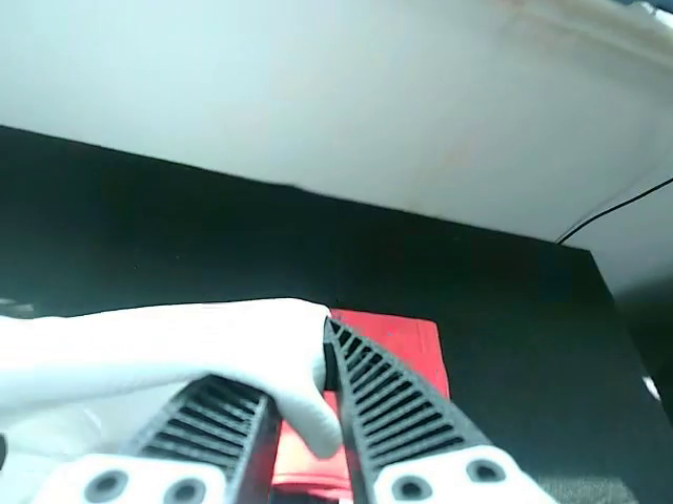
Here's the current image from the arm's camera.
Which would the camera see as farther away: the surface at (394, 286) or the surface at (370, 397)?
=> The surface at (394, 286) is the more distant one.
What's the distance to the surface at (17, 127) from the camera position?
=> About 462 mm.
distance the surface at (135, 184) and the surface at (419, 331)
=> Estimated: 301 mm.
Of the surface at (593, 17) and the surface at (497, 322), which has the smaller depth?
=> The surface at (593, 17) is closest.
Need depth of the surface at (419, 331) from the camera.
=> Depth: 429 mm.
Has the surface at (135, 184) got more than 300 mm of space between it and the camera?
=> Yes.
